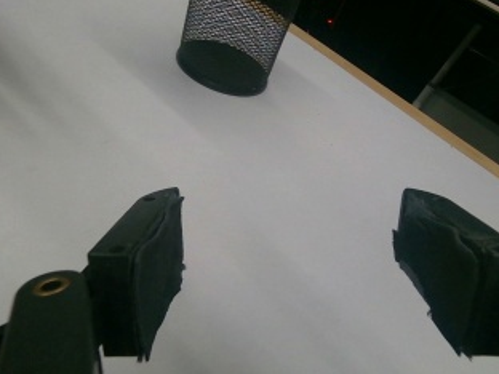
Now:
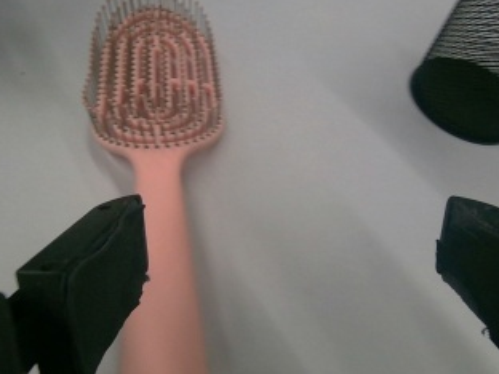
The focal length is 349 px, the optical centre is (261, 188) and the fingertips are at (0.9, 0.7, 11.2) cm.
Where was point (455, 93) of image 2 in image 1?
[210, 57]
